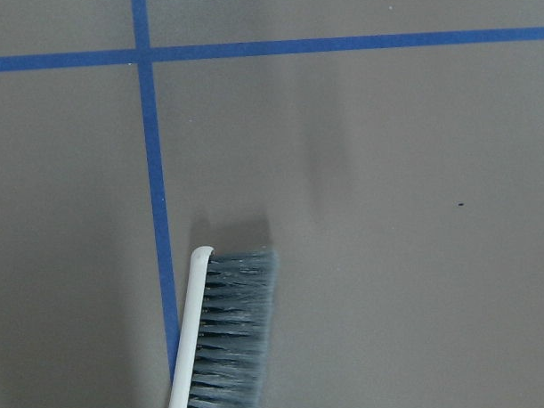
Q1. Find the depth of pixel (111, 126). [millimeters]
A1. 286 millimeters

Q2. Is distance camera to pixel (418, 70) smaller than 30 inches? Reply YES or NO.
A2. YES

